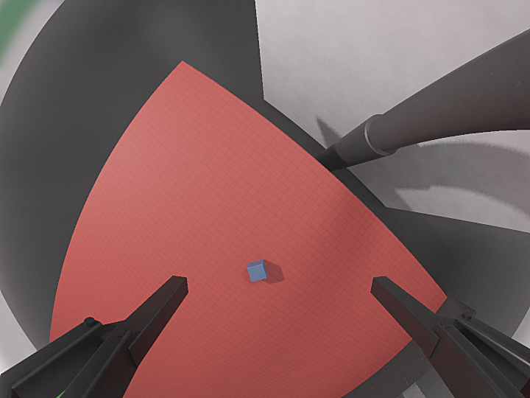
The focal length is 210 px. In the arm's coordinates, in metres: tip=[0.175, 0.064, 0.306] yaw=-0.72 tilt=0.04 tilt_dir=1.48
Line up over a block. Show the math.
Block: at (258, 270)
Where the gripper would land: (274, 217)
Gap right in the picture ≈ -0.029 m
Gap up in the picture ≈ -0.099 m
Picture right, in the arm's axes = (cos(yaw), sin(yaw)) = (cos(-0.72), sin(-0.72)) = (0.752, -0.659)
Picture up, in the arm's axes = (-sin(yaw), cos(yaw)) = (0.659, 0.752)
Move = gap right · picture right + gap up · picture up = -0.029 · (0.752, -0.659) + (-0.099) · (0.659, 0.752) = (-0.087, -0.055) m
Target = tip + move = (0.175, 0.064) + (-0.087, -0.055) = (0.088, 0.009) m
Length of the move = √((-0.087)² + (-0.055)²) = 0.103 m
Lined up to begin with (within 0.02 m)? 0.103 ≥ 0.02, so no
